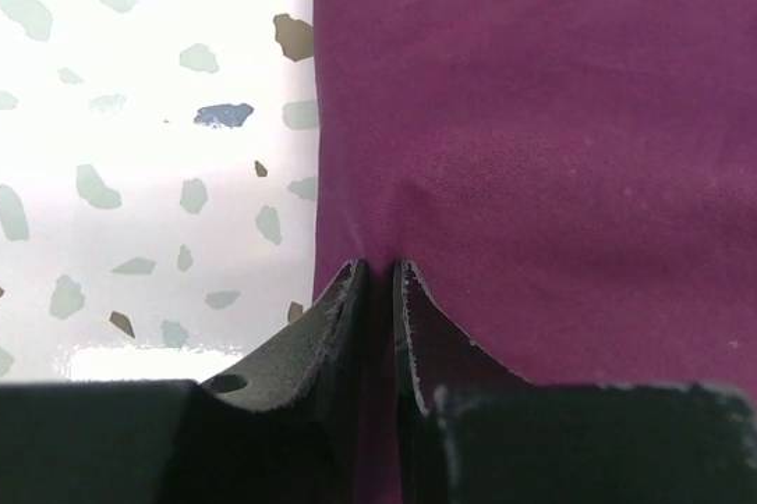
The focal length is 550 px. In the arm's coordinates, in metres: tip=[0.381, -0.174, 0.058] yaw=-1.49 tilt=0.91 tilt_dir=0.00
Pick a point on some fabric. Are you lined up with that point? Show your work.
Fabric: at (584, 43)
Where the gripper would land, going straight down: (379, 266)
Offset right in the image ≈ 0.070 m
Offset up in the image ≈ 0.074 m
Image right, in the arm's axes = (cos(yaw), sin(yaw)) = (cos(-1.49), sin(-1.49)) = (0.081, -0.997)
Image up, in the arm's axes = (-sin(yaw), cos(yaw)) = (0.997, 0.081)
Move = offset right * image right + offset up * image up = 0.070 * (0.081, -0.997) + 0.074 * (0.997, 0.081) = (0.079, -0.064) m
New position = tip + move = (0.381, -0.174) + (0.079, -0.064) = (0.460, -0.238) m
Length of the move = sqrt(0.079^2 + (-0.064)^2) = 0.102 m
Lined up (within 0.02 m)? 0.102 >= 0.02, so no
